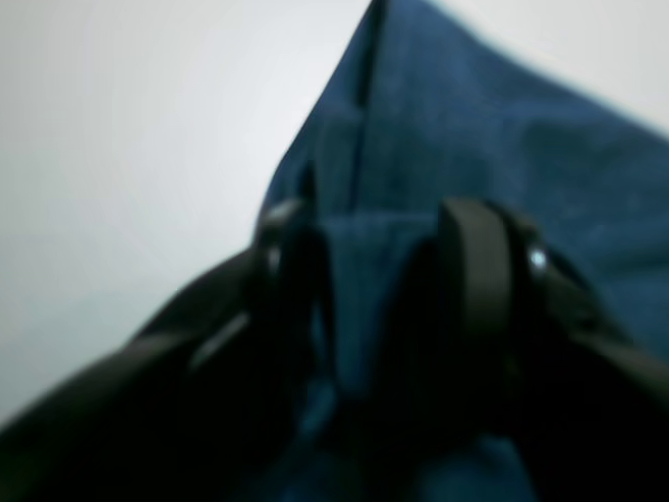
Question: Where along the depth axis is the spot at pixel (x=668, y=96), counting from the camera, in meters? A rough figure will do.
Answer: 0.20 meters

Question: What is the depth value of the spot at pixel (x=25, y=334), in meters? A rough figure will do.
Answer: 0.14 meters

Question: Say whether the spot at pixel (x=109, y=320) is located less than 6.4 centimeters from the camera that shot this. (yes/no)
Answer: No

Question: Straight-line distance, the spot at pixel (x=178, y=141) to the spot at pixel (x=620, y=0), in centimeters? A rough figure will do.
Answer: 17 centimeters

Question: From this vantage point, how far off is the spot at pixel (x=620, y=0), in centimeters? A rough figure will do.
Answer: 21 centimeters

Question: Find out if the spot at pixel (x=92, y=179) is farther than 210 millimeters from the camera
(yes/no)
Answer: No

